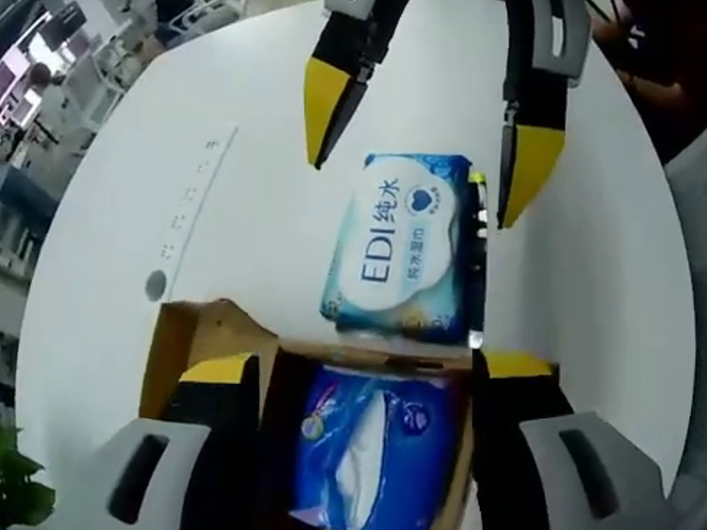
**Question:** Is the spot at <393, 86> nearer to the point the photo was taken from than the spot at <390, 423>? True or false?
**Answer:** False

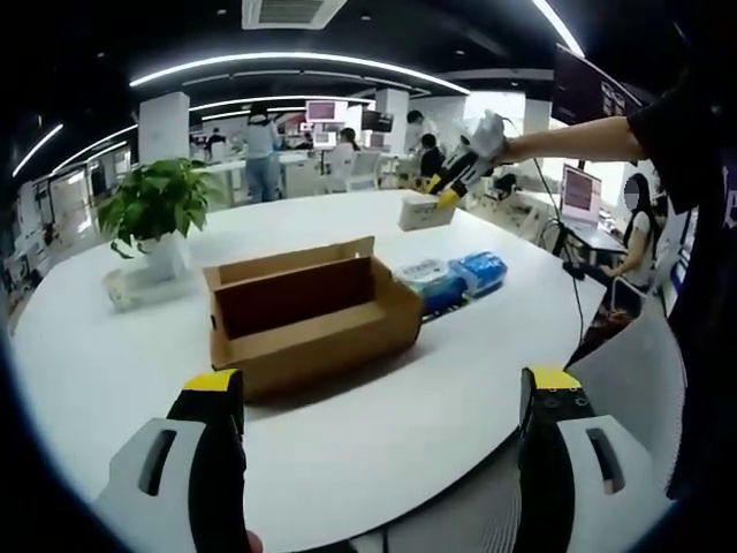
**Question:** Is the spot at <285, 463> nearer to the point the photo was taken from than the spot at <507, 305>? True or false?
**Answer:** True

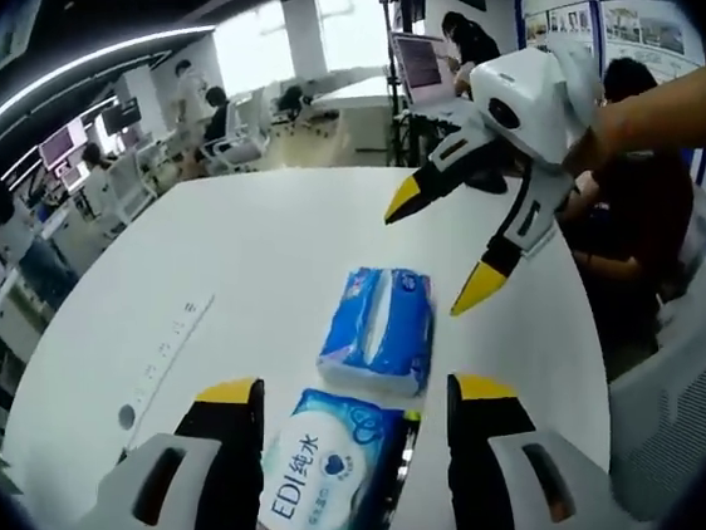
**Question:** Is the spot at <304, 361> nearer to the point the photo was taken from than the spot at <265, 274>? True or false?
**Answer:** True

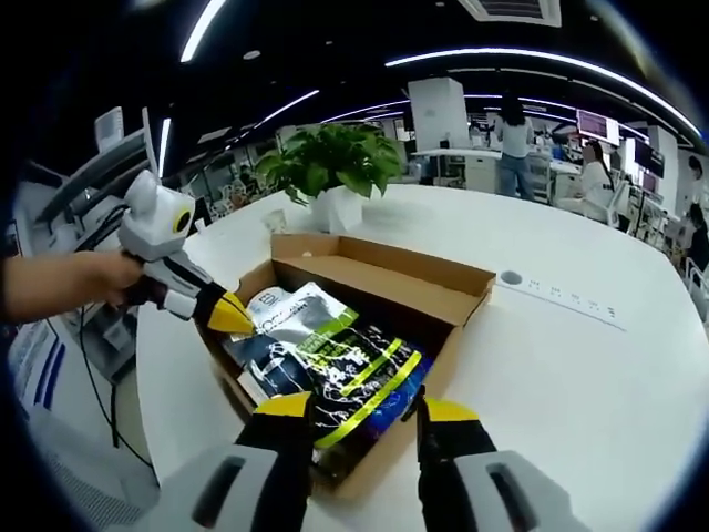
**Question:** Is the spot at <423, 91> nearer to the point the photo was taken from than the spot at <531, 294>? True or false?
**Answer:** False

